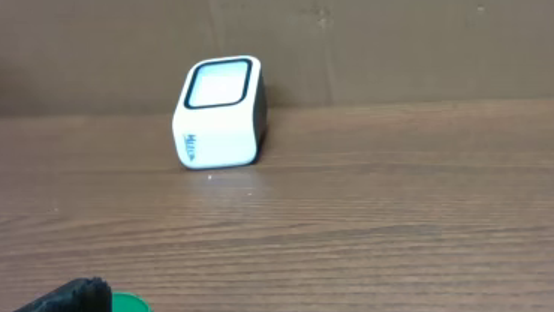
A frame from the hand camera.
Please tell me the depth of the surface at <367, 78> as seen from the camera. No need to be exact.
62 centimetres
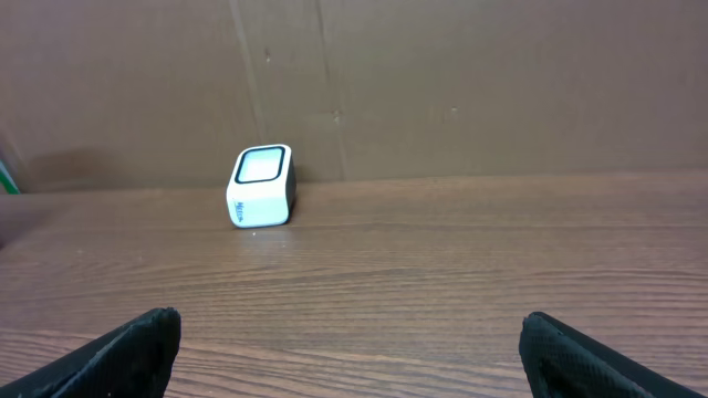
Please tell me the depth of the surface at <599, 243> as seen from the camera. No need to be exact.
40 centimetres
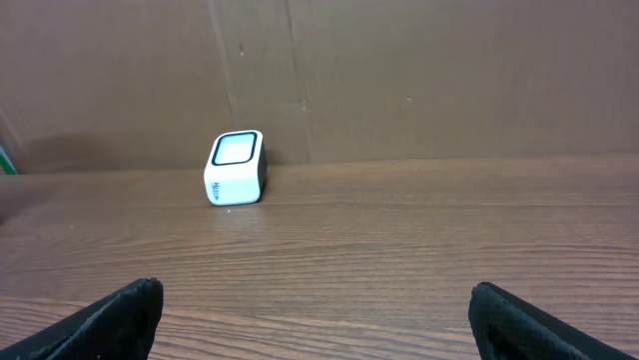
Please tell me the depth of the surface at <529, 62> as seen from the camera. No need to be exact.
50 centimetres
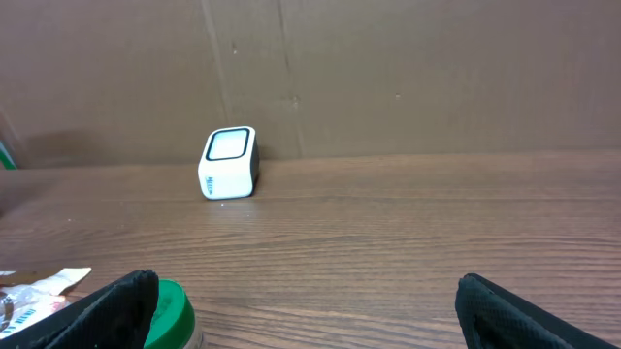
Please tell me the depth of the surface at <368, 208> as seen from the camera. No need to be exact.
46 centimetres
